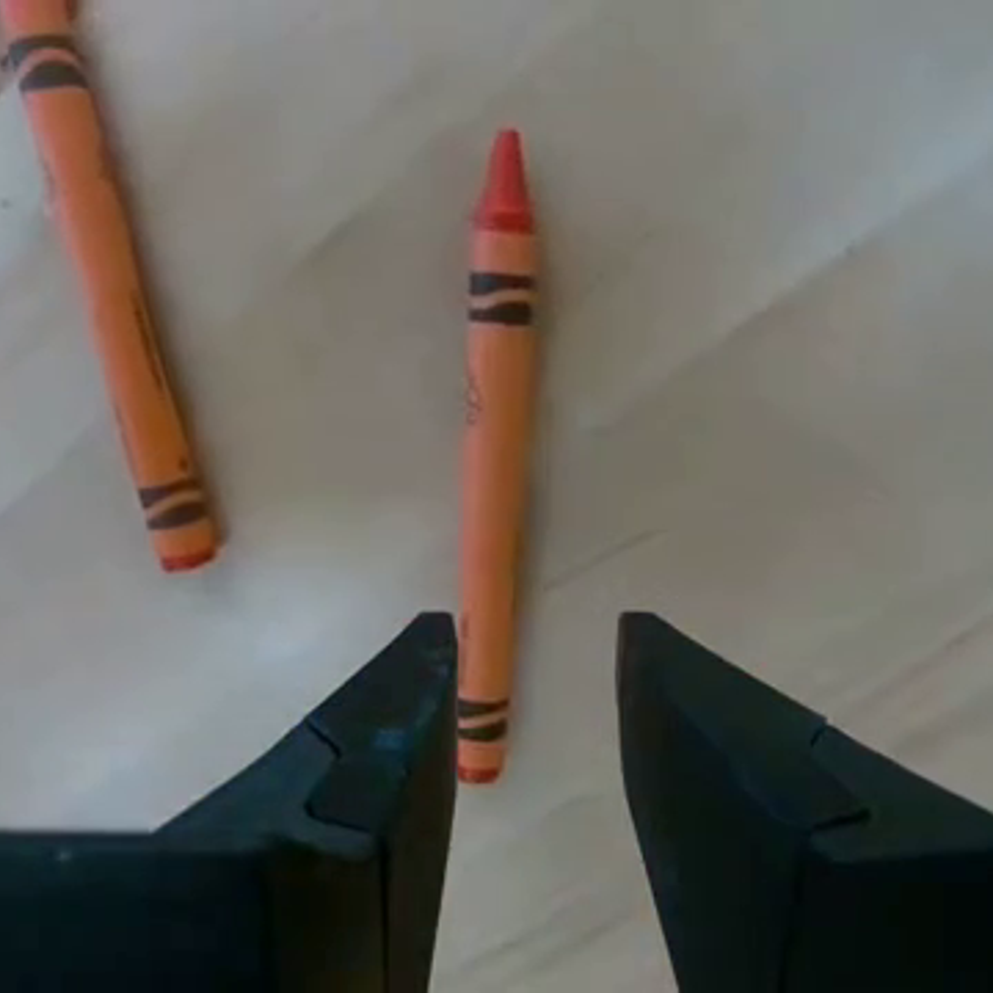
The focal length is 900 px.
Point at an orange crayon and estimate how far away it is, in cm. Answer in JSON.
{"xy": [500, 445], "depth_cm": 12.2}
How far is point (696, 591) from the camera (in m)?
0.128
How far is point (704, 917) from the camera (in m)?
0.077
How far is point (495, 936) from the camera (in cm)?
14.7
